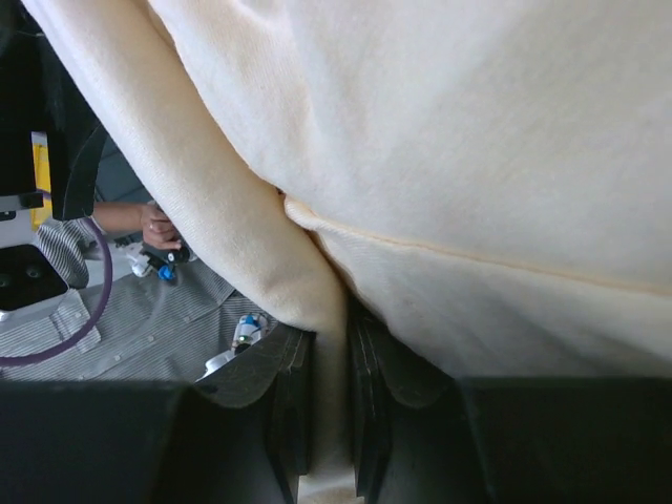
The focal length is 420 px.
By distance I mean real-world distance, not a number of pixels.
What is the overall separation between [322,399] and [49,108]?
0.710 ft

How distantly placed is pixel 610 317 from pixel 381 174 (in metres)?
0.046

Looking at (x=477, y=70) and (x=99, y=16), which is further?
(x=99, y=16)

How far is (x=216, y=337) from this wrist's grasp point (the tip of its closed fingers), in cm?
91.6

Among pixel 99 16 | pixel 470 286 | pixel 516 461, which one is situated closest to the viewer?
pixel 516 461

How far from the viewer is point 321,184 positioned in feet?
0.318

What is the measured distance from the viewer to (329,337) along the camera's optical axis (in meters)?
0.113

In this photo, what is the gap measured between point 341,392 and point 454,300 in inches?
1.87

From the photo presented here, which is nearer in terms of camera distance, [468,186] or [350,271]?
[468,186]

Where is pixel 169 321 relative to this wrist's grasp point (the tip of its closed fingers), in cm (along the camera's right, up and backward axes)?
(-38.8, -15.1, -83.1)

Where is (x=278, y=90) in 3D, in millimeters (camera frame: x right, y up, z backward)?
(-12, 36, -92)

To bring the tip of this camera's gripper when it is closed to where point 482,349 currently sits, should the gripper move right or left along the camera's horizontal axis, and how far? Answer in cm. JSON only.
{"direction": "right", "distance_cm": 3.5}

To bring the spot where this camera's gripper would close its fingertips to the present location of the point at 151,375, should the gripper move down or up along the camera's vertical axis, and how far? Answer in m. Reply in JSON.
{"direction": "down", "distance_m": 0.265}

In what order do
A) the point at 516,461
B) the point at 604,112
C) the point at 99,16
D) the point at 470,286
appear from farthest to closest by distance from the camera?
the point at 99,16 → the point at 470,286 → the point at 604,112 → the point at 516,461

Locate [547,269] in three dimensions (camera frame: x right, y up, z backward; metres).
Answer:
(0.035, -0.003, -0.068)

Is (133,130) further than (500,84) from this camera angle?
Yes

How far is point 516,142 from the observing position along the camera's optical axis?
0.207 ft

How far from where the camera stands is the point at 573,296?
6.6 centimetres

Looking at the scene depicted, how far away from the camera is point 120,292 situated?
0.973 metres

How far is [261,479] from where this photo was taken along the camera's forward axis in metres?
0.057

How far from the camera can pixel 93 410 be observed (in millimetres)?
31

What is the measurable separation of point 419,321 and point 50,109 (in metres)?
0.229

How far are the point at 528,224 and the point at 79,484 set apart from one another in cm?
6.5

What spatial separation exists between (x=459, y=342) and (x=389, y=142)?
0.047m

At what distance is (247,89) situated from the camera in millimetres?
95

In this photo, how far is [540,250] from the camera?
0.067m

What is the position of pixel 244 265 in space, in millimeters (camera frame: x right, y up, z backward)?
(-24, -4, -110)
